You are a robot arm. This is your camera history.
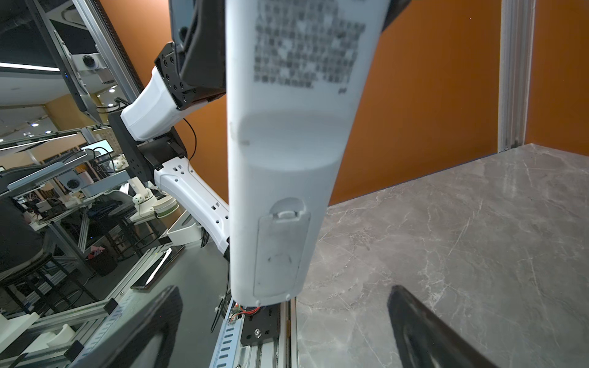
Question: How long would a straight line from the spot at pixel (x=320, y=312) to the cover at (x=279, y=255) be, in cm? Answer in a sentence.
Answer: I'd say 32.8 cm.

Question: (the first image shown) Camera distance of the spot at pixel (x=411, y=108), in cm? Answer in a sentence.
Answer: I'd estimate 60.9 cm.

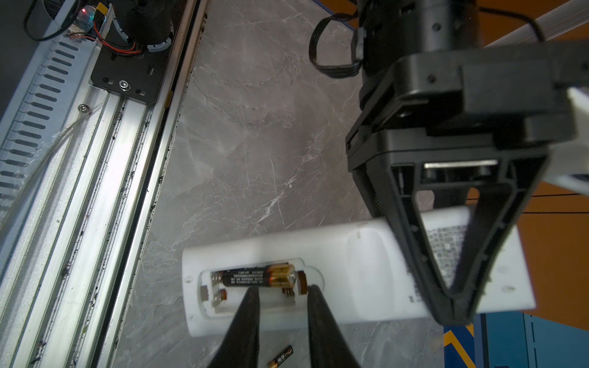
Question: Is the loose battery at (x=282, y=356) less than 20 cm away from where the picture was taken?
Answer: no

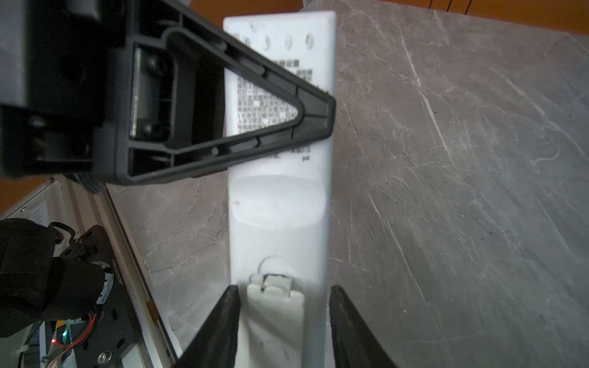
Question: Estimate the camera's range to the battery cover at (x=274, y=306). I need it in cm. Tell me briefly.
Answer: Around 9.0 cm.

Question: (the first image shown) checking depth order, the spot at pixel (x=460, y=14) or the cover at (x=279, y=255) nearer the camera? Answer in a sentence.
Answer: The nearer one is the cover at (x=279, y=255).

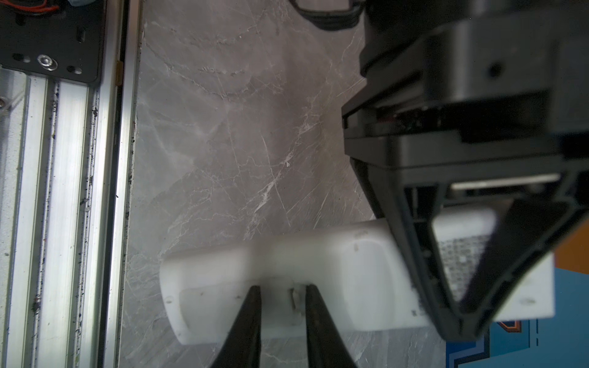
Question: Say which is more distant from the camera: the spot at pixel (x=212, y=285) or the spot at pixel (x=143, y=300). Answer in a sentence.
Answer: The more distant is the spot at pixel (x=143, y=300).

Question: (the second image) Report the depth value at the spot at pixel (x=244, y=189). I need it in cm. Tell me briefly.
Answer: Around 33.5 cm.

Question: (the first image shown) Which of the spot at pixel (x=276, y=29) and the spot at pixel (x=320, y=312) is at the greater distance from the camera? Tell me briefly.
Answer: Looks like the spot at pixel (x=320, y=312).

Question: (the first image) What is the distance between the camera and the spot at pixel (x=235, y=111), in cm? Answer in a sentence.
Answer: I'd estimate 6.8 cm.

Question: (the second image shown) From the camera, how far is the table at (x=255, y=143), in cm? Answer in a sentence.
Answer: Its depth is about 35.5 cm.

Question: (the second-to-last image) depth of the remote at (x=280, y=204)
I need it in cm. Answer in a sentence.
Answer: I'd say 9.2 cm.

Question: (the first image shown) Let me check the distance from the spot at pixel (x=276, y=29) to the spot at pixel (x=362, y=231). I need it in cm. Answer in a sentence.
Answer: That's roughly 51.3 cm.

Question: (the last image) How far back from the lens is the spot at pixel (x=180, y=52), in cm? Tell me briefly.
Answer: 25.6 cm, roughly.

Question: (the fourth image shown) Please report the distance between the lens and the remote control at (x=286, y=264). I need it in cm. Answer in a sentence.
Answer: The camera is 9.5 cm from the remote control at (x=286, y=264).

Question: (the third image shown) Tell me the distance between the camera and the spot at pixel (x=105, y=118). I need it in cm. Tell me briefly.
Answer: Looks like 7.2 cm.

